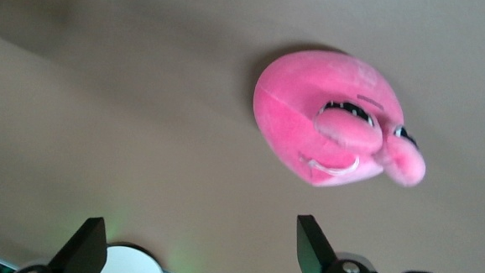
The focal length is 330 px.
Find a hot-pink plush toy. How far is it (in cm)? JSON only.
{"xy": [328, 112], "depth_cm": 28.7}
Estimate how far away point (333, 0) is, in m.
0.40
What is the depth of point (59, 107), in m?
0.53
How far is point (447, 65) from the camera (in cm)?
41.4
